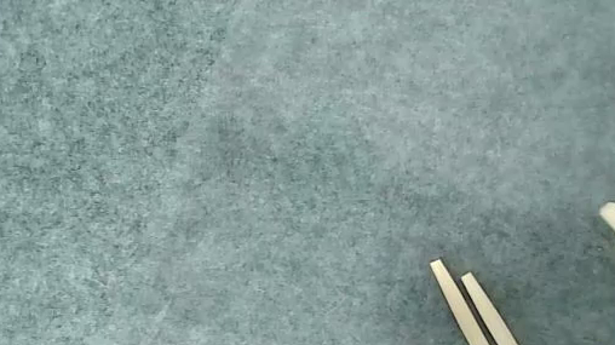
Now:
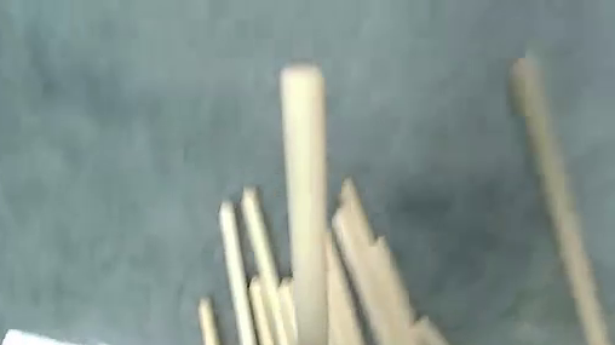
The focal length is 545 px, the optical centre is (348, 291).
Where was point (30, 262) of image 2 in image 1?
[472, 66]
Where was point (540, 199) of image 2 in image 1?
out of view
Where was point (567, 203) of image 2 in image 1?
out of view
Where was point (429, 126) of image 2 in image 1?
out of view
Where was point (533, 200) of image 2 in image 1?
out of view
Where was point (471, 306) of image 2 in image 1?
out of view
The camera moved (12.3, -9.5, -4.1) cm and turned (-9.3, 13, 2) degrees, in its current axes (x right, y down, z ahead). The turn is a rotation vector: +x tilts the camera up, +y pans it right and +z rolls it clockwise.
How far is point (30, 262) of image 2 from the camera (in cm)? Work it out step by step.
Same point in image 1: (472, 66)
Lens distortion: small
Corrected for the turn = (472, 66) rotated by (9.3, -13, -2) degrees = (341, -41)
Disparity in x = 341 - 30 = 311 px
Pixels from centre = 341 - 348 = -7 px
Depth = (focal length × move right - pixels from centre × move ahead) / disparity = (545 × 12.3 - (-7) × (-4.1)) / 311 = (6703.5 - 28.7) / 311 = 6674.8 / 311 = 21.5 cm
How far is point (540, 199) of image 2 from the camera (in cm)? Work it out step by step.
Same point in image 1: out of view, so can't triangulate
Estimated depth ≈ 24.3 cm
